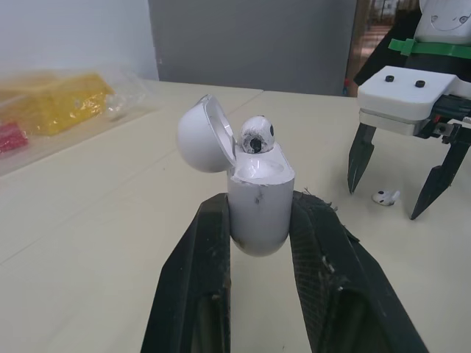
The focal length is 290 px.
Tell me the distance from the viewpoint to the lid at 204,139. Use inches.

~3.1 in

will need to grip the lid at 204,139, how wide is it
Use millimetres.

~17 mm

